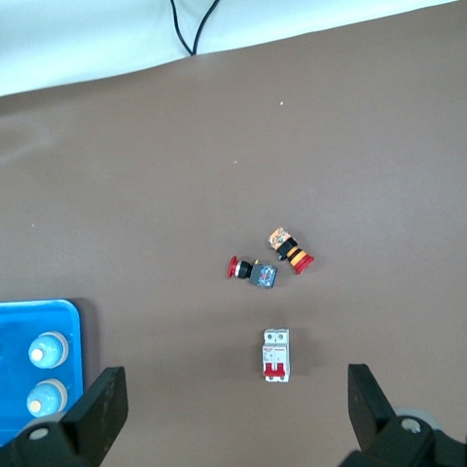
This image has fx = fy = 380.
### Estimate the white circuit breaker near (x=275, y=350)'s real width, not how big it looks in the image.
3.8 cm

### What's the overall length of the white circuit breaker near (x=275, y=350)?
7.8 cm

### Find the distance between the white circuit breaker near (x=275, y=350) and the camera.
56.6 cm

